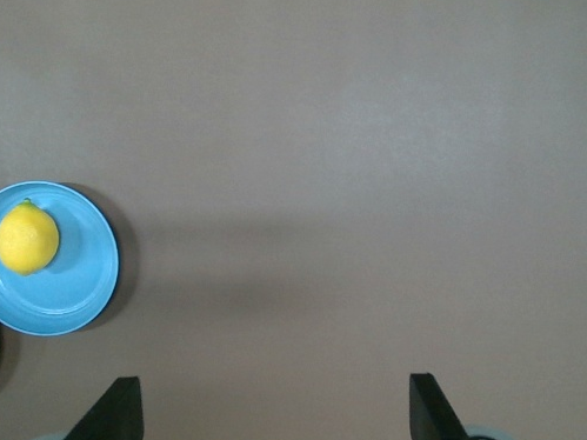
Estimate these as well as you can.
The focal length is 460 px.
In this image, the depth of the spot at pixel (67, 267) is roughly 598 mm.
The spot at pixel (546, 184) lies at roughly 553 mm from the camera.
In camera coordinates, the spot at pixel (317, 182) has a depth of 572 mm.
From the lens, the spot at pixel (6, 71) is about 582 mm away.
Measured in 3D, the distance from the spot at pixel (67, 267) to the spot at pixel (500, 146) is 572 mm.
